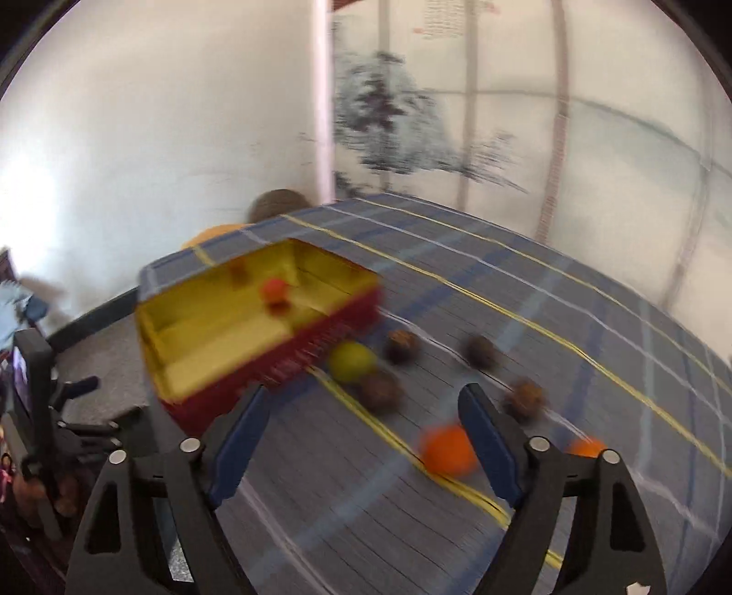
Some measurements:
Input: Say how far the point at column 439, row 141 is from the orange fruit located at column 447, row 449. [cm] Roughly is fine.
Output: 131 cm.
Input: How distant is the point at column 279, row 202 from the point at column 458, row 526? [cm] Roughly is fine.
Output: 179 cm.
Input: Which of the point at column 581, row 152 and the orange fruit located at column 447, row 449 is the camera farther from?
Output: The point at column 581, row 152.
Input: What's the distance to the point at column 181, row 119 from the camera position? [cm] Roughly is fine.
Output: 103 cm.
